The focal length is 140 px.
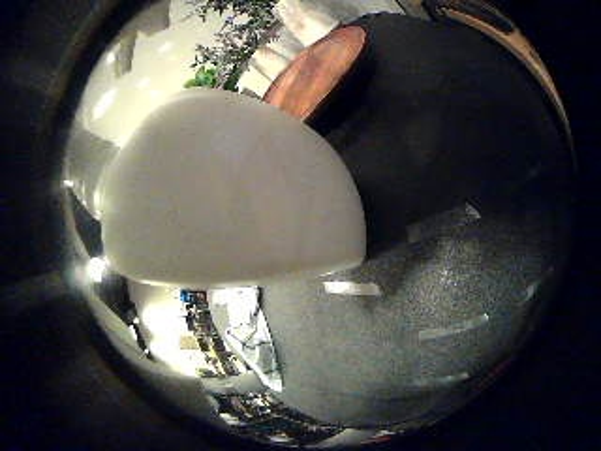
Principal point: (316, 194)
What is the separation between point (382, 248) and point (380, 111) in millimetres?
121

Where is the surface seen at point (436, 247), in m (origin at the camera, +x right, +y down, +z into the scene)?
(0.072, 0.035, 0.069)

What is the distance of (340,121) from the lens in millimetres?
150

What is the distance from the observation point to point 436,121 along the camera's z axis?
0.08m

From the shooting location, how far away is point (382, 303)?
79 mm

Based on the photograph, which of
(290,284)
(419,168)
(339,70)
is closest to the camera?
(419,168)

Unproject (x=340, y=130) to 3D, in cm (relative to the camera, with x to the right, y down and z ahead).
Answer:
(2.1, -6.7, 14.6)

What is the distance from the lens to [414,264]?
0.07 m

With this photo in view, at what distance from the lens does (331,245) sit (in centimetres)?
5.8

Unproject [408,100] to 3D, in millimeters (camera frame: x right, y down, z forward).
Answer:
(79, -83, 101)

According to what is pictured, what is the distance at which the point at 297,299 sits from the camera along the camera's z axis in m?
0.13

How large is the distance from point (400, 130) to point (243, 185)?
120 mm

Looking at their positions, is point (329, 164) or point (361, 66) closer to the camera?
point (329, 164)

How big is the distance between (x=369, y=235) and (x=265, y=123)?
0.320ft

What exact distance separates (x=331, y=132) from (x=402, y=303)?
0.17 meters

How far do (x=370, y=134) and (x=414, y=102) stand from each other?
0.05 m

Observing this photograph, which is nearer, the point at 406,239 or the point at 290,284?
the point at 406,239

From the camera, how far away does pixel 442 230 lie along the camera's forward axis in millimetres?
69

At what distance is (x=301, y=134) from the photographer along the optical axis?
0.211 feet

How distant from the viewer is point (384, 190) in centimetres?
10.1

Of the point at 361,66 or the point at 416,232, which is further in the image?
the point at 361,66

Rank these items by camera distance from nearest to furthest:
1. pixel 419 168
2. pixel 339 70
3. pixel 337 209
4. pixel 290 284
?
pixel 337 209, pixel 419 168, pixel 339 70, pixel 290 284

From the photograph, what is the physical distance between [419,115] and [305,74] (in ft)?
0.56
